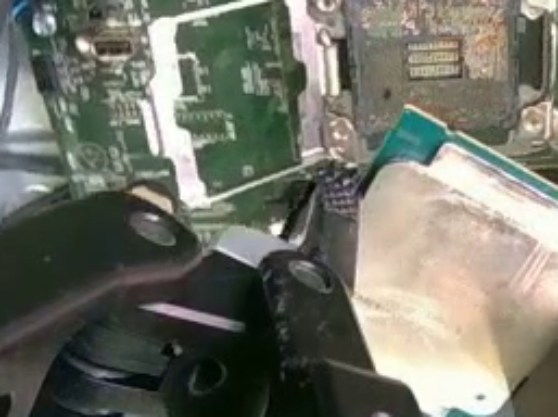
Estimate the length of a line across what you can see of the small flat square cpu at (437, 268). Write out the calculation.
Real size: about 4.0 cm
Endpoints: (357, 223), (557, 336)
Size in the image = sqrt((557 - 357)^2 + (336 - 223)^2) = 230 px
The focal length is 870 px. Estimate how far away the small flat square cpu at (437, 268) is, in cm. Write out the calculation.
Distance = focal length * real size / size in the image = 870 * 4.0 / 230 = 15.1 cm
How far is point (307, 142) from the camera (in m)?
0.310
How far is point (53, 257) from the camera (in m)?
0.089
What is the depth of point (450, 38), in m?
0.292
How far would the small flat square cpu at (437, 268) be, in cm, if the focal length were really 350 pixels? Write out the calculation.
Distance = focal length * real size / size in the image = 350 * 4.0 / 230 = 6.1 cm
